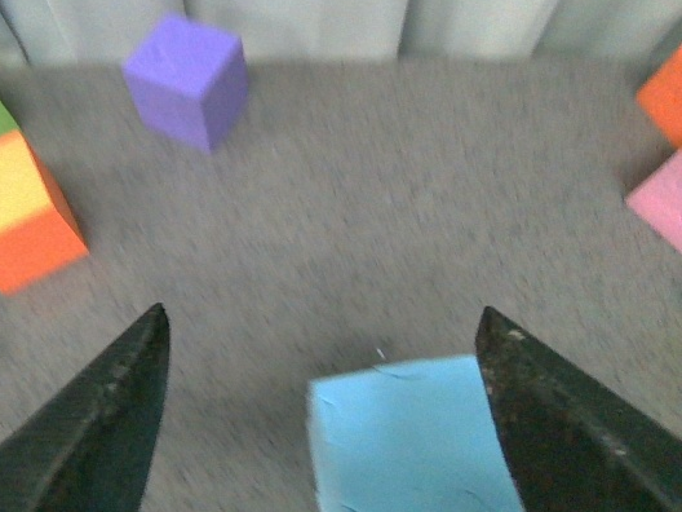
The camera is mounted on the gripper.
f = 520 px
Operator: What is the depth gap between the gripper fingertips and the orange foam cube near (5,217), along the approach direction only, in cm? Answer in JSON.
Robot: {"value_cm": 16.7}
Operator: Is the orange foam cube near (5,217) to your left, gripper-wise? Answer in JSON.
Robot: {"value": true}
